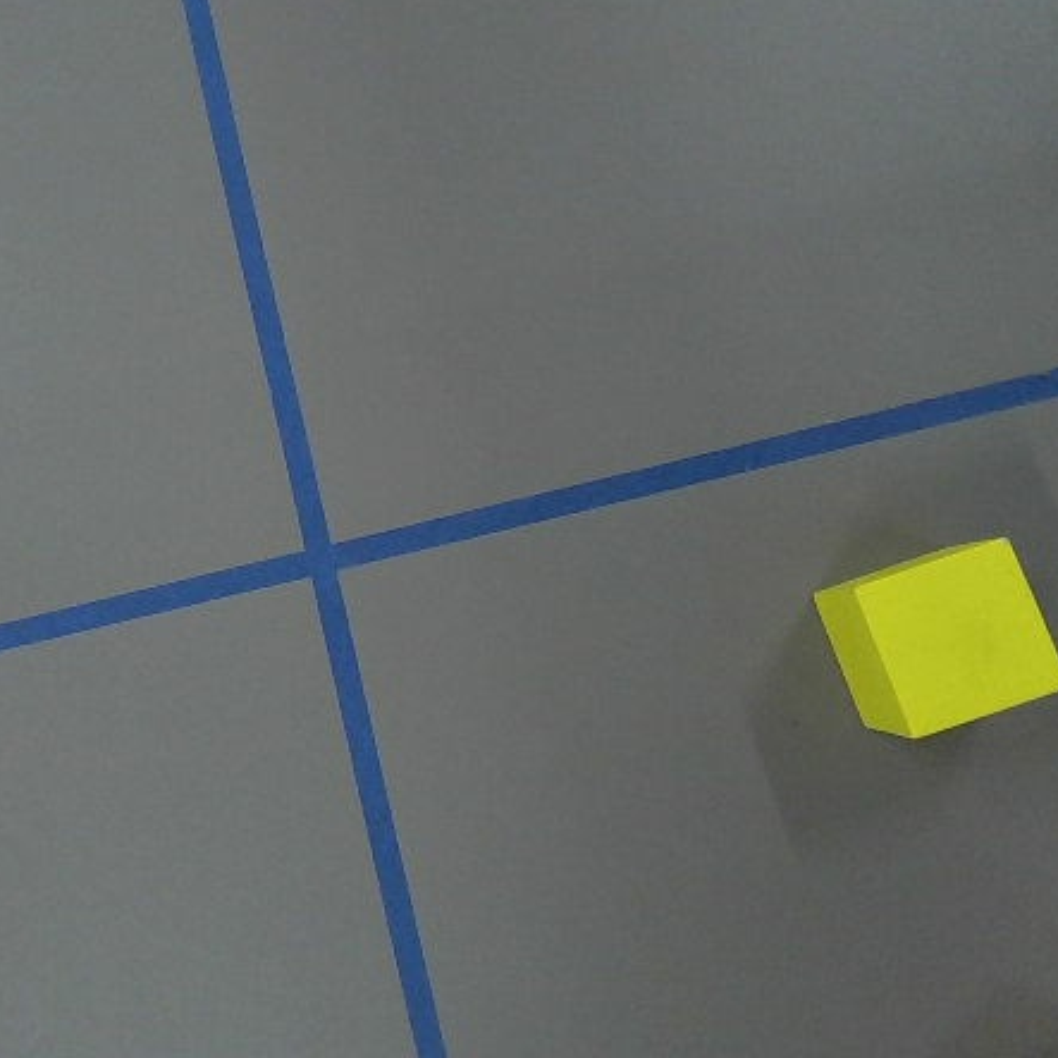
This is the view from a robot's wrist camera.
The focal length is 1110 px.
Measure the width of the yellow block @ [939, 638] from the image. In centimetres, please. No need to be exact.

Approximately 7 centimetres

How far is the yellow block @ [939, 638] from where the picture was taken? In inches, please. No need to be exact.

Approximately 14 inches

